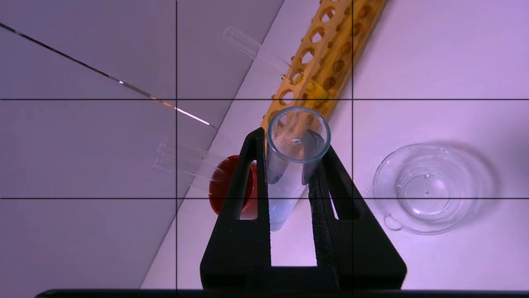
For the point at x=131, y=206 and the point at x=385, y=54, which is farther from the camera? point at x=131, y=206
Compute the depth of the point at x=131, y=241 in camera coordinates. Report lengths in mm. 499
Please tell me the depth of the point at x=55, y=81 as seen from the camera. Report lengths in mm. 342
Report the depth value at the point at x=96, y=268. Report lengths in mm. 471
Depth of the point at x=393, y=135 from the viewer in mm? 327
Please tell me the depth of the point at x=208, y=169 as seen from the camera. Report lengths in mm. 520
